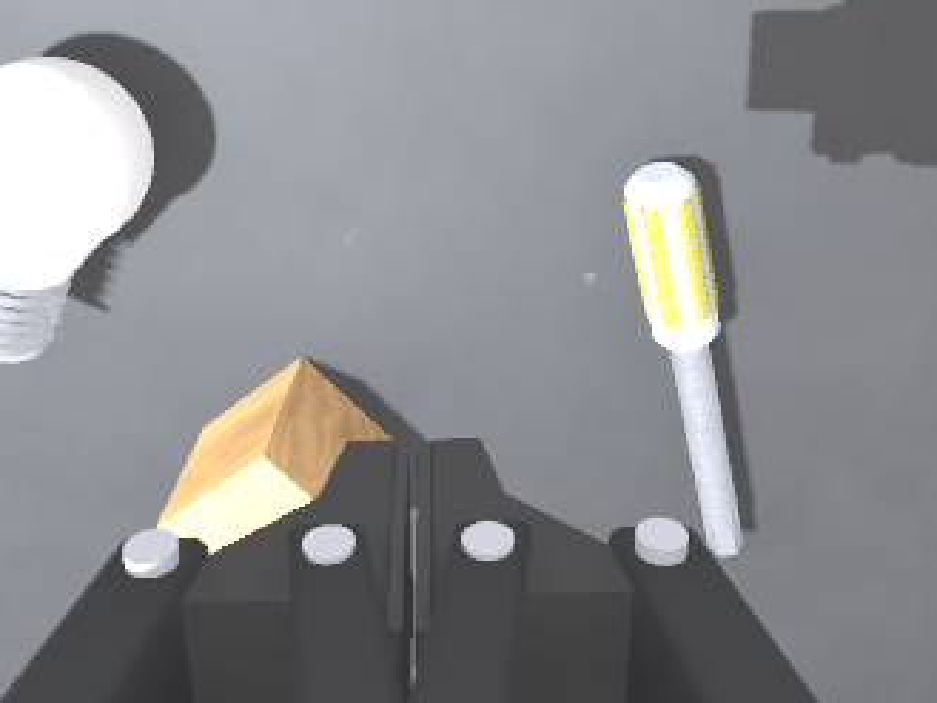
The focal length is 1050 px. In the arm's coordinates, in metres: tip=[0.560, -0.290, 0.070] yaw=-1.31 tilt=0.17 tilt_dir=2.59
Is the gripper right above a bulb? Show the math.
Bulb: at (35, 194)
Going straight down, the gripper lands at: (500, 62)
Error right in the image ~ -0.093 m
Error up in the image ~ -0.016 m
Image right, in the arm's axes = (cos(yaw), sin(yaw)) = (cos(-1.31), sin(-1.31)) = (0.258, -0.966)
Image up, in the arm's axes = (-sin(yaw), cos(yaw)) = (0.966, 0.258)
Move = error right * image right + error up * image up = -0.093 * (0.258, -0.966) + (-0.016) * (0.966, 0.258) = (-0.039, 0.086) m
New position = tip + move = (0.560, -0.290) + (-0.039, 0.086) = (0.521, -0.204) m
Length of the move = sqrt((-0.039)**2 + 0.086**2) = 0.094 m
Lined up (within 0.02 m)? 0.094 >= 0.02, so no
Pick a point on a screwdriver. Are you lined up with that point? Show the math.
Screwdriver: at (684, 325)
Going straight down, the gripper lands at: (500, 62)
Error right in the image ~ 0.046 m
Error up in the image ~ -0.058 m
Image right, in the arm's axes = (cos(yaw), sin(yaw)) = (cos(-1.31), sin(-1.31)) = (0.258, -0.966)
Image up, in the arm's axes = (-sin(yaw), cos(yaw)) = (0.966, 0.258)
Move = error right * image right + error up * image up = 0.046 * (0.258, -0.966) + (-0.058) * (0.966, 0.258) = (-0.044, -0.059) m
New position = tip + move = (0.560, -0.290) + (-0.044, -0.059) = (0.516, -0.349) m
Length of the move = sqrt((-0.044)**2 + (-0.059)**2) = 0.074 m
Lined up (within 0.02 m)? 0.074 >= 0.02, so no
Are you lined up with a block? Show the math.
Block: at (266, 456)
Going straight down, the gripper lands at: (500, 62)
Error right in the image ~ -0.052 m
Error up in the image ~ -0.087 m
Image right, in the arm's axes = (cos(yaw), sin(yaw)) = (cos(-1.31), sin(-1.31)) = (0.258, -0.966)
Image up, in the arm's axes = (-sin(yaw), cos(yaw)) = (0.966, 0.258)
Move = error right * image right + error up * image up = -0.052 * (0.258, -0.966) + (-0.087) * (0.966, 0.258) = (-0.097, 0.028) m
New position = tip + move = (0.560, -0.290) + (-0.097, 0.028) = (0.463, -0.262) m
Length of the move = sqrt((-0.097)**2 + 0.028**2) = 0.101 m
Lined up (within 0.02 m)? 0.101 >= 0.02, so no
